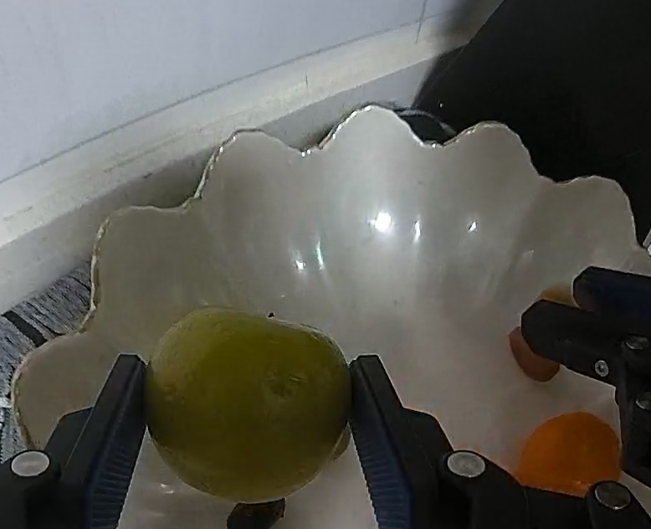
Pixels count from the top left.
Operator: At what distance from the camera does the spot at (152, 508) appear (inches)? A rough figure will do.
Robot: It's roughly 6 inches from the lens.
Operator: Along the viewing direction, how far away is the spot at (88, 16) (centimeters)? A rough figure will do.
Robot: I'd estimate 16 centimeters.
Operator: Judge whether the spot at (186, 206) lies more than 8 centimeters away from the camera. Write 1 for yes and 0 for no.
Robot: 1
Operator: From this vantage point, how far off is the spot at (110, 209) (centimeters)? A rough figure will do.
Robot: Somewhere near 22 centimeters.
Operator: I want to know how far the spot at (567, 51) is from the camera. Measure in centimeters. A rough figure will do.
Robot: Maybe 21 centimeters.
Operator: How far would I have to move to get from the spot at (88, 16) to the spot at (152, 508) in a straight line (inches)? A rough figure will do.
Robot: Best guess: 7 inches.
